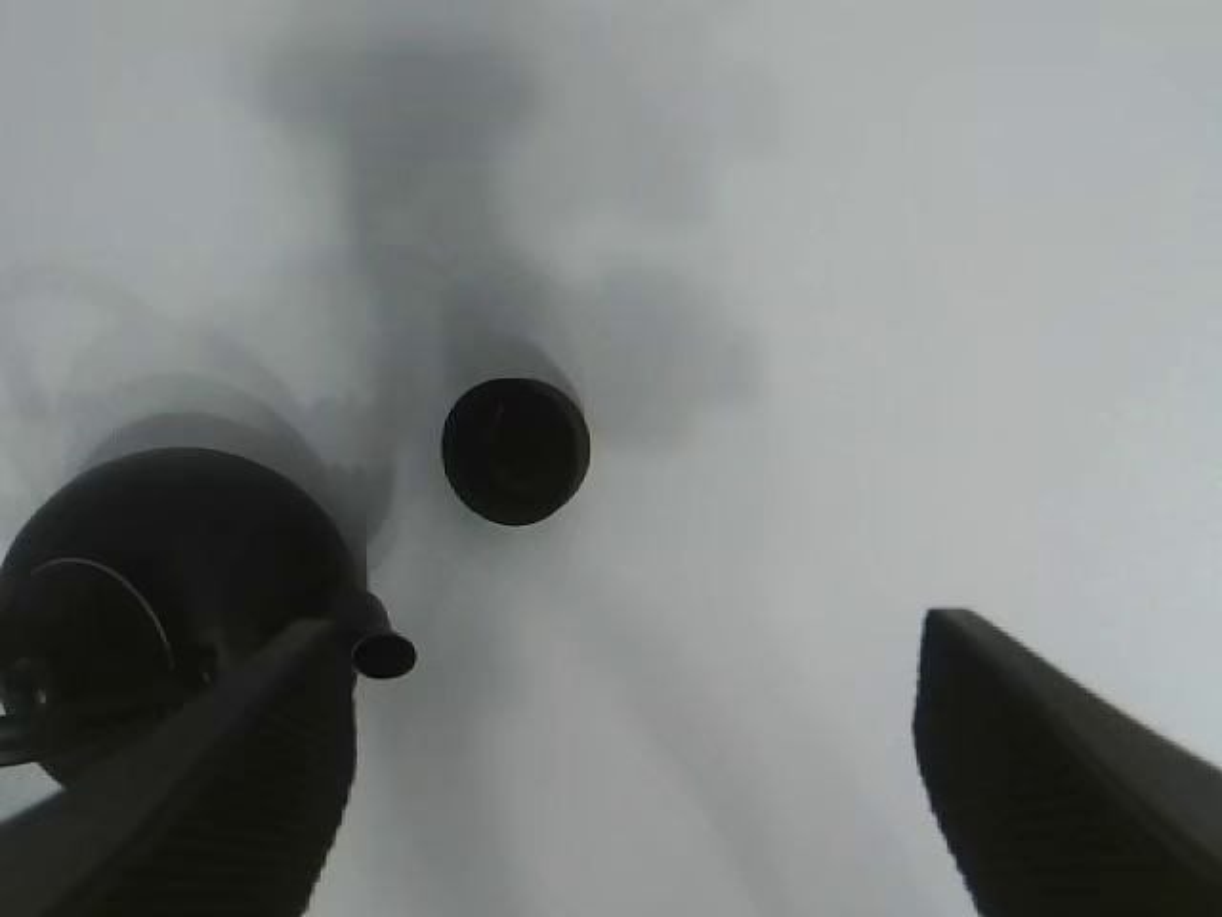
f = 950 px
The width across the teacup works out to 4.9 cm.
Comparing the kettle and the teacup, the more distant object is the teacup.
